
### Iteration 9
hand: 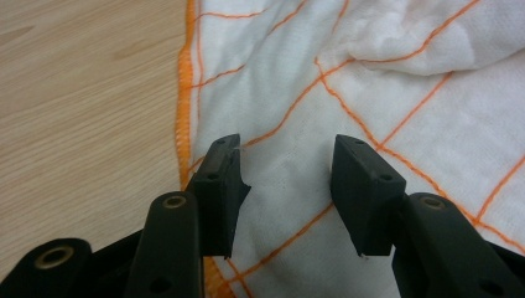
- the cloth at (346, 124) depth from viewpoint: 0.122 metres.
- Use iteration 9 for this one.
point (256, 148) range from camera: 0.114 metres.
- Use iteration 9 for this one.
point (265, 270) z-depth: 0.099 metres.

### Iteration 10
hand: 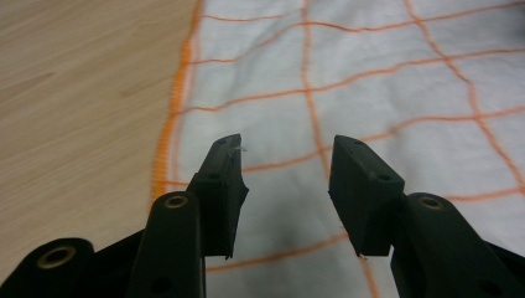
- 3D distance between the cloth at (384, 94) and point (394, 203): 0.113 metres.
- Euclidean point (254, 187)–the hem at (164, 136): 0.063 metres.
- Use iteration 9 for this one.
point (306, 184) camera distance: 0.098 metres.
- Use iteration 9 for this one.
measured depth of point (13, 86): 0.143 metres.

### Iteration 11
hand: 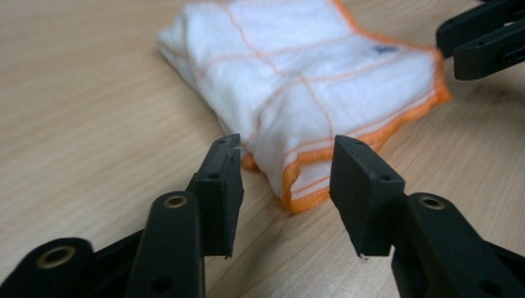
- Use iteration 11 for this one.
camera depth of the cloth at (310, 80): 0.138 metres.
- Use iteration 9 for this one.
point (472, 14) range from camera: 0.114 metres.
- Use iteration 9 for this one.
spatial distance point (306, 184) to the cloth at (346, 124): 0.040 metres.
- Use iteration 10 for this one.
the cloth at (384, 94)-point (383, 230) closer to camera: Point (383, 230).
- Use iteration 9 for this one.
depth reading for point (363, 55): 0.133 metres.
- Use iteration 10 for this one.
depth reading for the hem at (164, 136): 0.159 metres.
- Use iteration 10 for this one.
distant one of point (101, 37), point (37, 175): Point (101, 37).
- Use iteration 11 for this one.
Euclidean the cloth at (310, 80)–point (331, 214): 0.069 metres.
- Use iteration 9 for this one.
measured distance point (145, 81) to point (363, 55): 0.112 metres.
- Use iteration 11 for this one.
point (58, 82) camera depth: 0.149 metres.
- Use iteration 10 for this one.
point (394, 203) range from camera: 0.070 metres.
